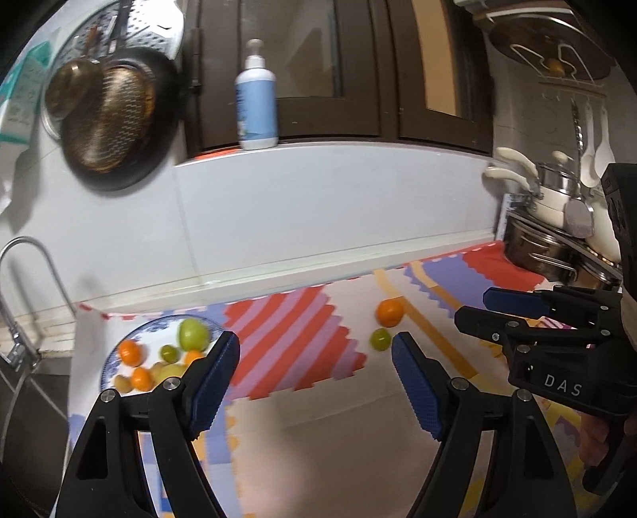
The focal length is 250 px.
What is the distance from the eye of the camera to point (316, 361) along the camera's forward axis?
0.298 meters

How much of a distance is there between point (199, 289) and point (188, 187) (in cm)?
17.0

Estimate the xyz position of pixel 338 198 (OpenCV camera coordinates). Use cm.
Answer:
(3.7, -11.9, 39.1)

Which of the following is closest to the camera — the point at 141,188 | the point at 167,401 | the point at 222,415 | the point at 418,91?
the point at 167,401

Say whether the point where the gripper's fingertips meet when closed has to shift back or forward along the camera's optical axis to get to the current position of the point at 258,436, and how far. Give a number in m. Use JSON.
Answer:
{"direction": "forward", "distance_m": 0.075}

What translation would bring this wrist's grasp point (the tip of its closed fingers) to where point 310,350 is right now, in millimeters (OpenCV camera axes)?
(-6, 71, 183)

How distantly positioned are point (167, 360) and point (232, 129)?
37.1 centimetres

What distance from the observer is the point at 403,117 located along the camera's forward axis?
1.346ft

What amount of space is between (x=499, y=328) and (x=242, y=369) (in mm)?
284

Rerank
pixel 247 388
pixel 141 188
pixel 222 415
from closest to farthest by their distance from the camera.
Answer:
pixel 222 415 < pixel 247 388 < pixel 141 188

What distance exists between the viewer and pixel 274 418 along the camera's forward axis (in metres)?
0.227

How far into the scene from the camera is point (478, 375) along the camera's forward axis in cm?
24.3

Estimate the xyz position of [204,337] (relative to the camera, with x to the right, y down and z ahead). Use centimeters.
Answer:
(-15.2, 9.0, 30.0)

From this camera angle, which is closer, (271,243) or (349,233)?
(271,243)

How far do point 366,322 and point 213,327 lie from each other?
0.759 ft

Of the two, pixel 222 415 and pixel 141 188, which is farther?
pixel 141 188

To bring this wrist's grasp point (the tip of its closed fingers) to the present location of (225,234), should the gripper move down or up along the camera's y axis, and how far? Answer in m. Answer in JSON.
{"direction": "up", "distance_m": 0.091}

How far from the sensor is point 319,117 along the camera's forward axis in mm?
378

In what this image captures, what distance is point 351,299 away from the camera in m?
0.409

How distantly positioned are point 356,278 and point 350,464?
1.047ft

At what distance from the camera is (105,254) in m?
0.305

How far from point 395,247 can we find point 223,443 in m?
0.434

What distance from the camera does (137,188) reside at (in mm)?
283

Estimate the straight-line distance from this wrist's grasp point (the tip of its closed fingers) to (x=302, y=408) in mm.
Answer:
158

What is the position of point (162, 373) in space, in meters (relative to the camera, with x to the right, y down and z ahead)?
(-0.174, 0.117, 0.222)

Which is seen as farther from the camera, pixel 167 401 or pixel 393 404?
pixel 393 404

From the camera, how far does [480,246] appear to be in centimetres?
52.0
